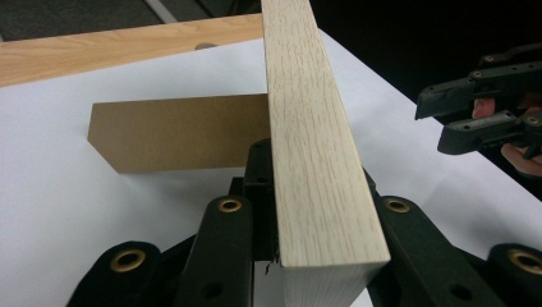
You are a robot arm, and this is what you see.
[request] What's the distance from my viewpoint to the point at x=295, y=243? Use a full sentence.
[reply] The depth of the point at x=295, y=243 is 60 mm.
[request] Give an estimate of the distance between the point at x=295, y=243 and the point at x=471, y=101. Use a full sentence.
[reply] Measured point to point, the point at x=295, y=243 and the point at x=471, y=101 are 227 mm apart.
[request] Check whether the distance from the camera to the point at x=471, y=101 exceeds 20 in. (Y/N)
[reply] N
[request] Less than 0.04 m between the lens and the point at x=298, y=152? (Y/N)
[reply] N
